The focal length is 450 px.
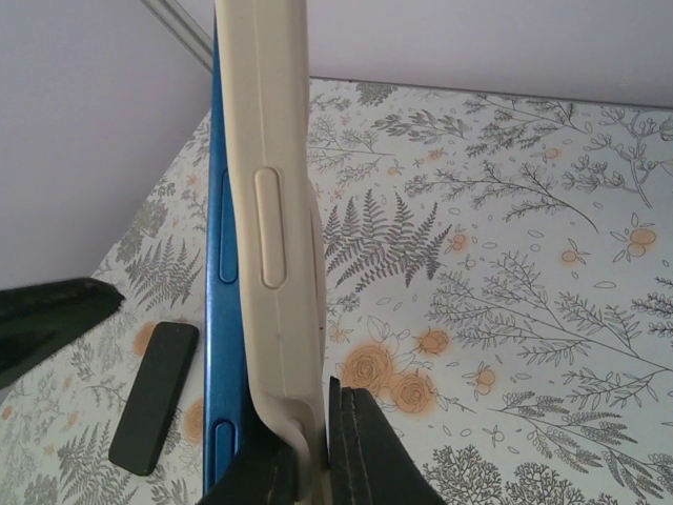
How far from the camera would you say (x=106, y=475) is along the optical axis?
436 mm

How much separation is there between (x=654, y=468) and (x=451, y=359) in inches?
4.77

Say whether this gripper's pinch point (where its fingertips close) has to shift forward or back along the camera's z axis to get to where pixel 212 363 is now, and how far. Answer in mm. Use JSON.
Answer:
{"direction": "back", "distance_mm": 17}

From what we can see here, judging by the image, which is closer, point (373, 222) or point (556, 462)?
point (556, 462)

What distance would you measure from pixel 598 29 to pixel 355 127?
23.7 centimetres

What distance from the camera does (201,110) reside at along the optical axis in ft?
2.38

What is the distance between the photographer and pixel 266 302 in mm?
70

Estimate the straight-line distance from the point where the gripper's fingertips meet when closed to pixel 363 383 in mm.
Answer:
257

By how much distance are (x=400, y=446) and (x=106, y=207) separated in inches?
28.07

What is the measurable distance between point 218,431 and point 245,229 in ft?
0.12

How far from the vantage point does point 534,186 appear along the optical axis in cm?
34.6

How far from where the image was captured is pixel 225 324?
0.255 ft

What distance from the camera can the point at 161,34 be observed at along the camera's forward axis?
648mm

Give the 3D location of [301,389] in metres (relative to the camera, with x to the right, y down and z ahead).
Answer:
(-0.006, 0.022, 0.072)

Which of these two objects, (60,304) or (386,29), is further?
(386,29)

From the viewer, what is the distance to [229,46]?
0.06 metres

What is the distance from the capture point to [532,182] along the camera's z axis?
1.145ft

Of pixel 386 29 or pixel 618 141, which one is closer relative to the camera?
pixel 618 141

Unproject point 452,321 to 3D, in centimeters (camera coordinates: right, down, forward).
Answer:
(8.3, 5.0, 32.9)

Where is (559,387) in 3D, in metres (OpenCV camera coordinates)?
(0.134, 0.081, 0.276)

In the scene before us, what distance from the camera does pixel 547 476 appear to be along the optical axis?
25.8 cm

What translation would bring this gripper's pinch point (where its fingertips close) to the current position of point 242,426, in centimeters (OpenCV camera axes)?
(-1.3, -0.5, -1.9)

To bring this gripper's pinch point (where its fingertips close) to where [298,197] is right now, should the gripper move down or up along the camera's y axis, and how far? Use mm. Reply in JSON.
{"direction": "up", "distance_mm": 43}

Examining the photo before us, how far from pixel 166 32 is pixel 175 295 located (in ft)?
1.32

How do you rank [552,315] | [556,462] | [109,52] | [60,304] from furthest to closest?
1. [109,52]
2. [552,315]
3. [556,462]
4. [60,304]

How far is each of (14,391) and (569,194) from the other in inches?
28.27

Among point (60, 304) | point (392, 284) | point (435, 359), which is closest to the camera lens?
point (60, 304)
